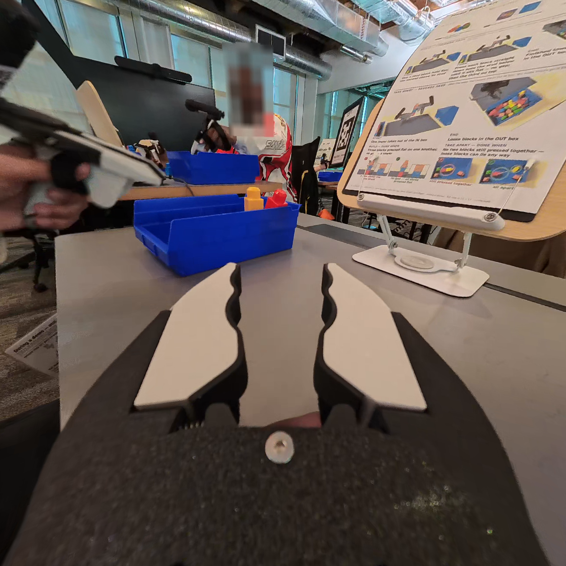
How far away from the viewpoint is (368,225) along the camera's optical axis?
11.921 feet

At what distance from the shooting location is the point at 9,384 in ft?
3.40

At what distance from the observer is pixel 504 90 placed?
34.2 centimetres

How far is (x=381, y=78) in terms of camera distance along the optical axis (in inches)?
184.72

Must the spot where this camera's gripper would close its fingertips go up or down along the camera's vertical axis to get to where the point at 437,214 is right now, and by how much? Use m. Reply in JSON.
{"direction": "up", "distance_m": 0.091}

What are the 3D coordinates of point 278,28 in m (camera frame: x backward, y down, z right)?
(-4.459, -4.785, -0.086)

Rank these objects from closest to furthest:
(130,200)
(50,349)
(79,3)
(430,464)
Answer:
(430,464)
(50,349)
(130,200)
(79,3)

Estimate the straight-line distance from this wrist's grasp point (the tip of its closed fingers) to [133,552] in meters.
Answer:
0.12

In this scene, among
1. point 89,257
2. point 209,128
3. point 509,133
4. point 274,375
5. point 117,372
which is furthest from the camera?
point 209,128

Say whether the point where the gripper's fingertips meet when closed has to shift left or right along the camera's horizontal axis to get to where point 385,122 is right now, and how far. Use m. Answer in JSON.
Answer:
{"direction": "right", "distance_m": 0.194}

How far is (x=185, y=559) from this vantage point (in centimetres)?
3.6

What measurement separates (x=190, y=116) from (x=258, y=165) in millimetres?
3390

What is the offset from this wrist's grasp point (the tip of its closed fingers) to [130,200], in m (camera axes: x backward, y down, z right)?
(-0.602, -0.249, -0.479)

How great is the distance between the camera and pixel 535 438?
0.614 ft

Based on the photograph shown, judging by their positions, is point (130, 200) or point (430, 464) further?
point (130, 200)

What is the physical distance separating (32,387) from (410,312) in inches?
58.86

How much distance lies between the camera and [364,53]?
4.62m

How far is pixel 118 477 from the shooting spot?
0.04 metres

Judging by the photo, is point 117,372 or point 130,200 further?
point 130,200

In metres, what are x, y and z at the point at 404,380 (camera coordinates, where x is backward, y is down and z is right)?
(-0.067, 0.027, 0.034)

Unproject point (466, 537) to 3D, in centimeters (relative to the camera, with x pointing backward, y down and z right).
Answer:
(-3.8, 4.1, 3.0)

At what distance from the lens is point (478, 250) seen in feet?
4.46

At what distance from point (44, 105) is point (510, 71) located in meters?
5.33

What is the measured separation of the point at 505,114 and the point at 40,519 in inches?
21.23

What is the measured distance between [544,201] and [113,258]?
68.5 cm

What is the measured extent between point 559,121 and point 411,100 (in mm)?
214

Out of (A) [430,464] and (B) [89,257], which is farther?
(B) [89,257]
